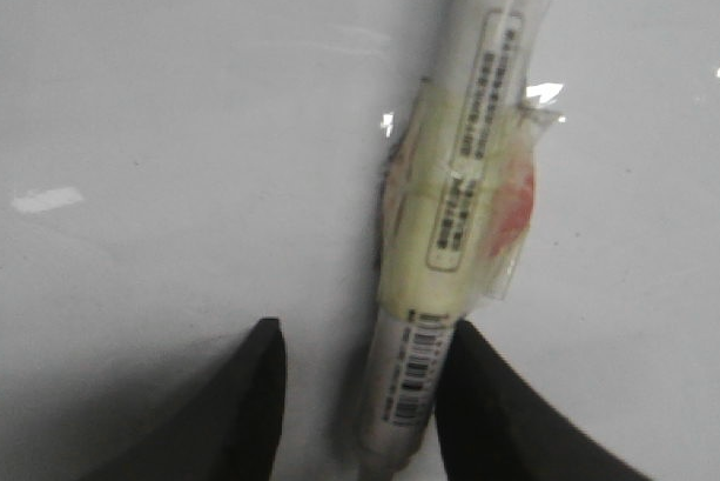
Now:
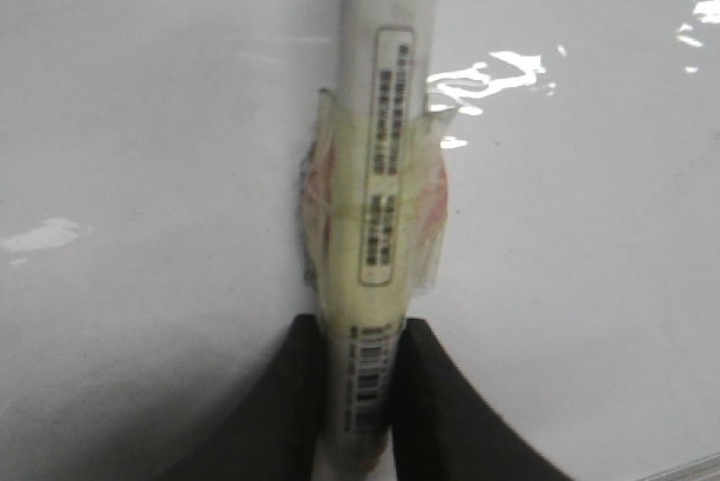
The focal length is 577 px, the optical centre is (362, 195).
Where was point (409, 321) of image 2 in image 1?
on the gripper
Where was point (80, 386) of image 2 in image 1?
[188, 352]
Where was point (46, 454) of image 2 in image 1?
[142, 415]
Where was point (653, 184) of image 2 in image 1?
out of view
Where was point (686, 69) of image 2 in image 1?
out of view
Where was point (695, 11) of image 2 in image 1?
out of view
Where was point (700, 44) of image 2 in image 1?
out of view
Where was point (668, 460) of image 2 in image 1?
out of view
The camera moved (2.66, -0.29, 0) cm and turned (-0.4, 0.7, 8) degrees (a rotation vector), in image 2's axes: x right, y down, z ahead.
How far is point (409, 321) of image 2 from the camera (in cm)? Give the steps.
Same point in image 1: it moves with the camera, so can't triangulate
Estimated depth ~ 11.1 cm
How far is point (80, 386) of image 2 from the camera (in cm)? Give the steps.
Same point in image 1: (188, 352)
Lens distortion: small
With the camera's turn undone = (188, 352) rotated by (0.4, -0.7, -8) degrees = (204, 371)
Shift in x = 204 - 80 = 124 px
Pixels from centre = 204 - 362 = -158 px
Depth = (focal length * move right - pixels from centre * move ahead) / shift = (577 * 2.66 - (-158) * 0) / 124 = (1534.82 - 0) / 124 = 1534.82 / 124 = 12.4 cm
